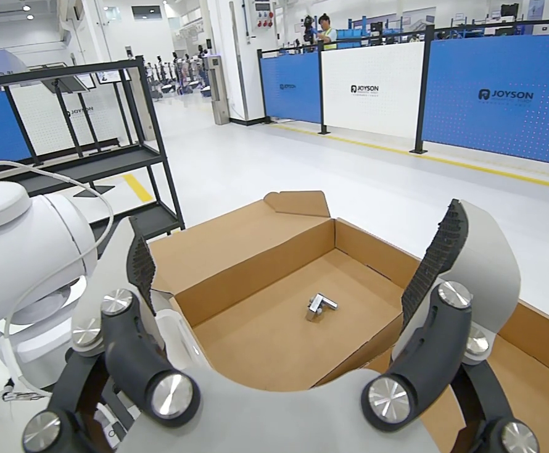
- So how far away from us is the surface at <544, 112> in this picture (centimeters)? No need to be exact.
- 181 cm.
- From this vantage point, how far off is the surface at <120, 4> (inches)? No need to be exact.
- 183 in from the camera.
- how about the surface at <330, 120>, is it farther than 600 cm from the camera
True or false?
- False
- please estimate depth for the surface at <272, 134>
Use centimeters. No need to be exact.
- About 381 cm.
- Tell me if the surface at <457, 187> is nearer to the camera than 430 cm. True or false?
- True
